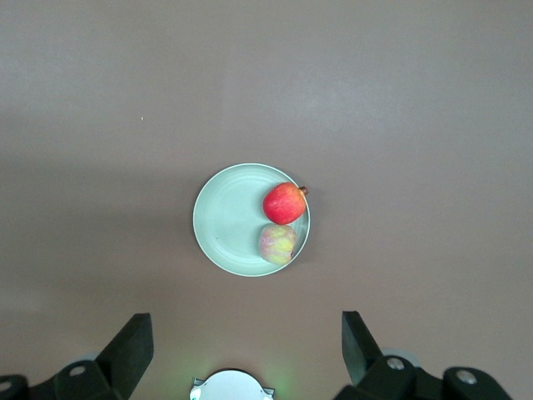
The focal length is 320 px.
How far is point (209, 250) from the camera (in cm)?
63.4
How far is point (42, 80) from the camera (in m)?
0.59
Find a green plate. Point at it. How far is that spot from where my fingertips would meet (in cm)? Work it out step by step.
Where the fingertips would meet: pixel (247, 318), depth ≈ 16.4 cm
Green plate: pixel (230, 220), depth ≈ 63.6 cm
Forward = object depth − fingertip depth = 63.6 − 16.4 = 47.2 cm
Right of the fingertips ≈ -6.5 cm
Down from the fingertips ≈ -2.2 cm
Straight-line distance = √(forward² + right² + down²) = √(47.2² + (-6.5)² + (-2.2)²) = 47.7 cm
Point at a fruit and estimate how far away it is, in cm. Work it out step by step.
Position in the image: (284, 203)
Edges: (269, 218), (300, 187)
Size in pixels = √((300 − 269)² + (218 − 187)²) = 44 px
Actual size ≈ 7.7 cm
Depth = focal length × actual size ÷ size in pixels = 320 × 7.7 ÷ 44 = 56.0 cm
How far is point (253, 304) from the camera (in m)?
0.68
